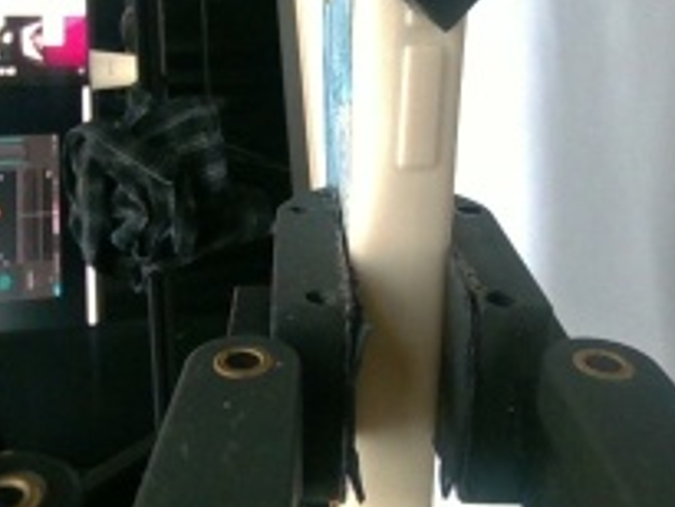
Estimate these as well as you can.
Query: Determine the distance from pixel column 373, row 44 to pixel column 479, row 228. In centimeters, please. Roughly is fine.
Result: Just about 3 cm.
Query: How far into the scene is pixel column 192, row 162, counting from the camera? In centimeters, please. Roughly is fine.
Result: Maybe 114 cm.
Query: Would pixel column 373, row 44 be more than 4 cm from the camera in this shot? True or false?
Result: True.
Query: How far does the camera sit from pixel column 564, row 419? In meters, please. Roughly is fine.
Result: Approximately 0.07 m.
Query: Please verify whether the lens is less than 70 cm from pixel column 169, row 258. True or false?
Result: False.
